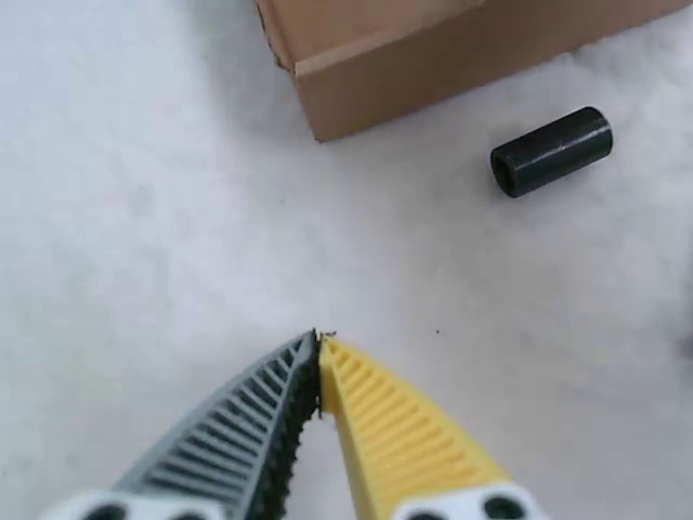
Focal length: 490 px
Across, is the lone sleeve @ (550, 150) bigger than 0.03 m?
No.
What depth does the camera see the lone sleeve @ (550, 150) at in metres? Digits only.
0.157
